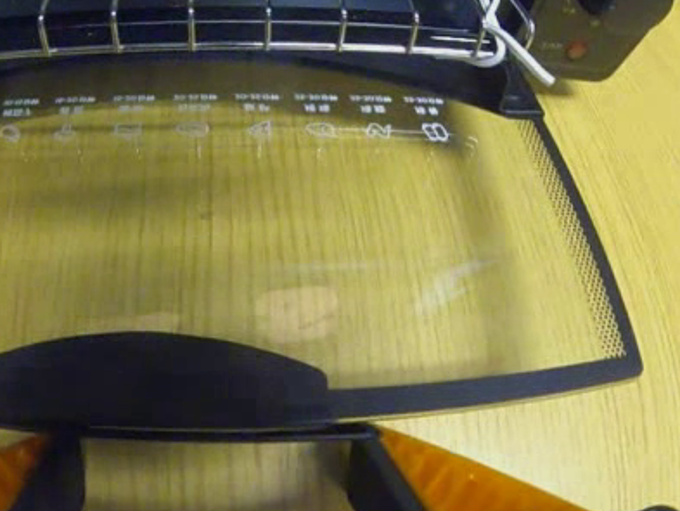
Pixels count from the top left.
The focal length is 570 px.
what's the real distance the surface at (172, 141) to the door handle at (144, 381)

about 10.1 cm

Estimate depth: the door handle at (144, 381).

about 14.5 cm

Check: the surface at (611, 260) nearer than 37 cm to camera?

yes

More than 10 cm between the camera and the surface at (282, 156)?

yes

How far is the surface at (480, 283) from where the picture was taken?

about 19.6 cm

